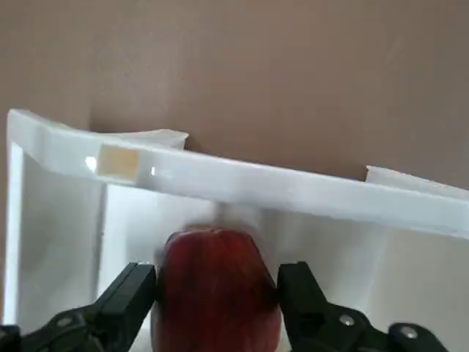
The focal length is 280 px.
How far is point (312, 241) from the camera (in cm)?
19.9
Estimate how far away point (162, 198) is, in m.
0.19
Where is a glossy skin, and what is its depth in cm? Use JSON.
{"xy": [218, 306], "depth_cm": 11.8}
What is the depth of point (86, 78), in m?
0.17
